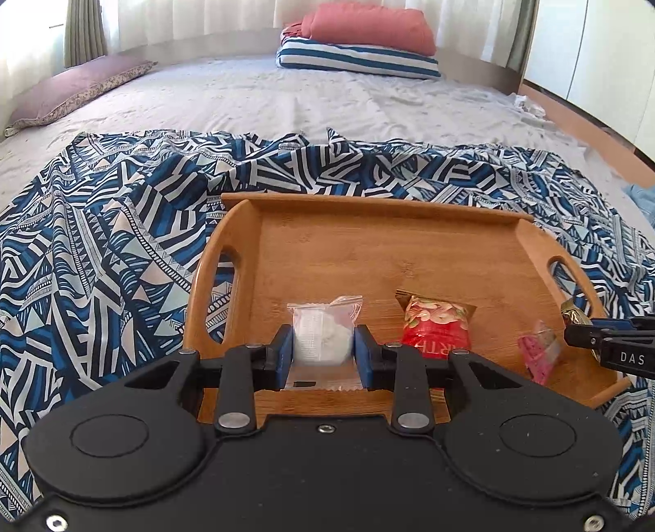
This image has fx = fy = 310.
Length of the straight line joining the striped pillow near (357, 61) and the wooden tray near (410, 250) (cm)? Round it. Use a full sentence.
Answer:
In the real scene, the striped pillow near (357, 61) and the wooden tray near (410, 250) are separated by 98cm, point to point.
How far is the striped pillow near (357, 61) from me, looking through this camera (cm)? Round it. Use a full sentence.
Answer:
The photo places the striped pillow near (357, 61) at a depth of 95cm.
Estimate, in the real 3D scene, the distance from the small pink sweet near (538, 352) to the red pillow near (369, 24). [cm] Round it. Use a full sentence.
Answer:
The 3D distance between the small pink sweet near (538, 352) and the red pillow near (369, 24) comes to 122cm.
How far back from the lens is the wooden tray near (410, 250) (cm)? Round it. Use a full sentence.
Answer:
The distance from the camera to the wooden tray near (410, 250) is 28cm.
